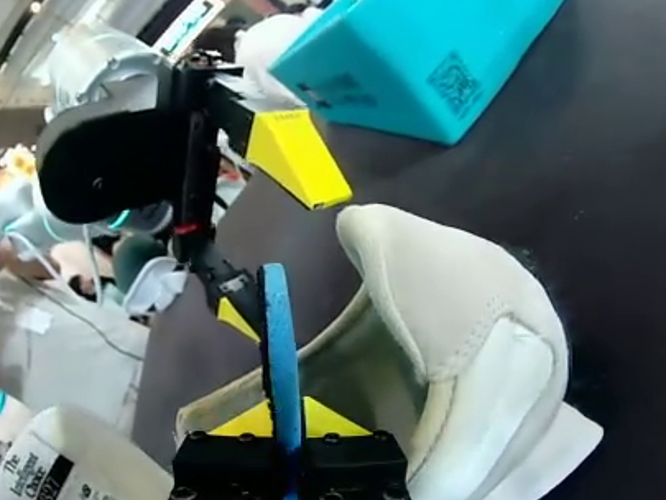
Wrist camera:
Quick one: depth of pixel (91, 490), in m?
0.090 m from the camera.
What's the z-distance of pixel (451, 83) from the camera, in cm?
25.1 cm or so.
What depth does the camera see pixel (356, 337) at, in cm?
The depth is 12.6 cm.
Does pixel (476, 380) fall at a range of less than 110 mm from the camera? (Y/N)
Y
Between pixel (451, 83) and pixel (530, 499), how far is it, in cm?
28.1 cm
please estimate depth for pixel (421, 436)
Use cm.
That's 7.1 cm.
